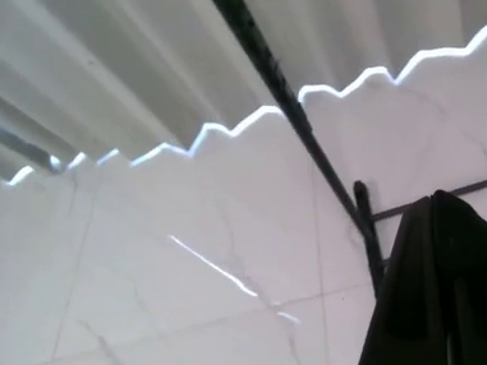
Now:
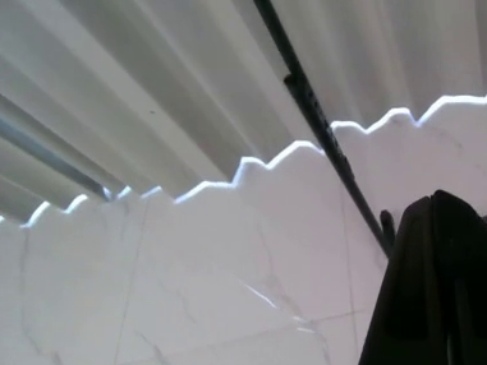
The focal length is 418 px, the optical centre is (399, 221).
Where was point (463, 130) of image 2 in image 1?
[446, 93]
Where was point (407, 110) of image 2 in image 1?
[384, 69]
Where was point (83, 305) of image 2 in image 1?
[21, 292]
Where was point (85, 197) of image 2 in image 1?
[30, 169]
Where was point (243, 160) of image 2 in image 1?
[205, 126]
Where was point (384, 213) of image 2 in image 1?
[357, 184]
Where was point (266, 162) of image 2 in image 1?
[230, 129]
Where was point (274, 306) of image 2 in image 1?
[234, 289]
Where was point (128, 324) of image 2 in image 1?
[71, 312]
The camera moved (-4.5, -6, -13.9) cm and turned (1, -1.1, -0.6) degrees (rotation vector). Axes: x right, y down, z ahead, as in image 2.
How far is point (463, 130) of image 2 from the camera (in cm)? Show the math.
In image 1: (446, 93)
Lens distortion: small
Corrected for the turn = (446, 93) rotated by (-1, 1.1, 0.6) degrees = (455, 101)
Shift in y = 101 - 130 = -29 px
Pixels from centre = 101 - 221 = -120 px
Depth = (focal length × move down - pixels from centre × move ahead) / shift = (418 × (-6) - (-120) × (-13.9)) / (-29) = (-2508 - 1668) / (-29) = -4176 / (-29) = 144.0 cm
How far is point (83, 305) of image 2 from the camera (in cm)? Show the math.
In image 1: (21, 292)
Lens distortion: too large to triangulate
Depth ≈ 139.1 cm
